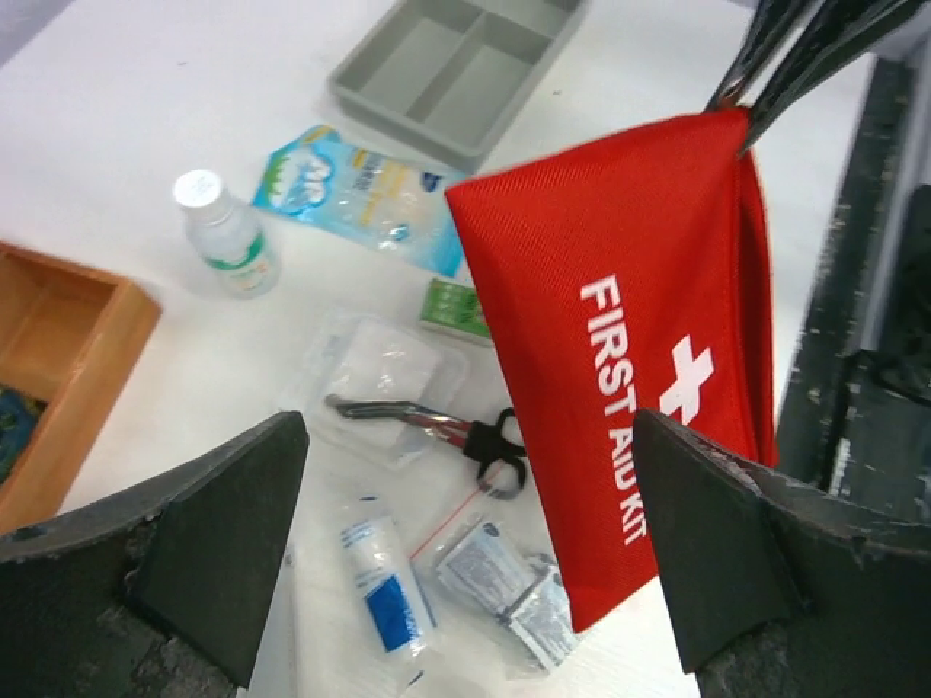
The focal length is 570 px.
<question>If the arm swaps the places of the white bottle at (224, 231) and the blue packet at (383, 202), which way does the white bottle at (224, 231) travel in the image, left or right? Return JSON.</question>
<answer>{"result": "right"}</answer>
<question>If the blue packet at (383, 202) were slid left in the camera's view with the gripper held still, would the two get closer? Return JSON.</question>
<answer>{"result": "no"}</answer>
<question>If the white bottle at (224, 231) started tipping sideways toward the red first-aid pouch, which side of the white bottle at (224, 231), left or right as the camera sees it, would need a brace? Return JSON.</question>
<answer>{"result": "right"}</answer>
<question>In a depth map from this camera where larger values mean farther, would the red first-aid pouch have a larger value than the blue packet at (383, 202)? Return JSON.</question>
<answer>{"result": "no"}</answer>
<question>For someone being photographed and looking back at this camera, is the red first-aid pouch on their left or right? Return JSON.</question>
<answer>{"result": "left"}</answer>
